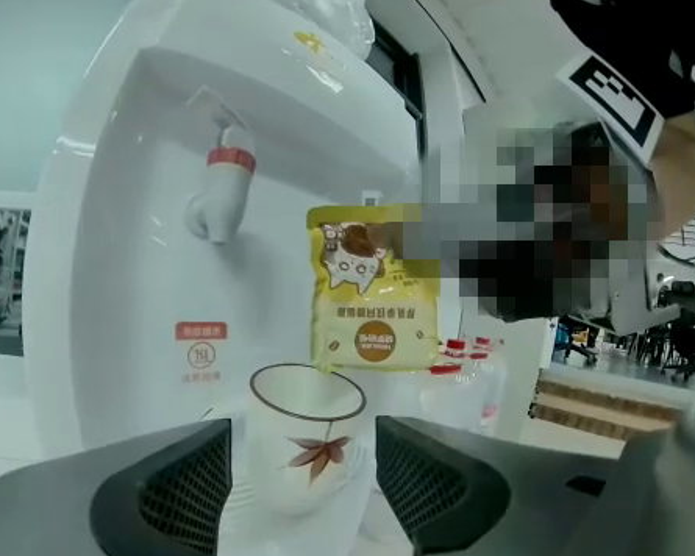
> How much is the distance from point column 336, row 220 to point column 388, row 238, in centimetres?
3 centimetres
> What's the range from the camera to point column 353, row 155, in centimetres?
22 centimetres
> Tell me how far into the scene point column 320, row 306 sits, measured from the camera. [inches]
6 inches
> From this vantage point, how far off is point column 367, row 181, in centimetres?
25 centimetres
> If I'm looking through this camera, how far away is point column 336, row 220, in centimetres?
14 centimetres
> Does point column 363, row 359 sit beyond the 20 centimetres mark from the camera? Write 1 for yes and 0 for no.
0
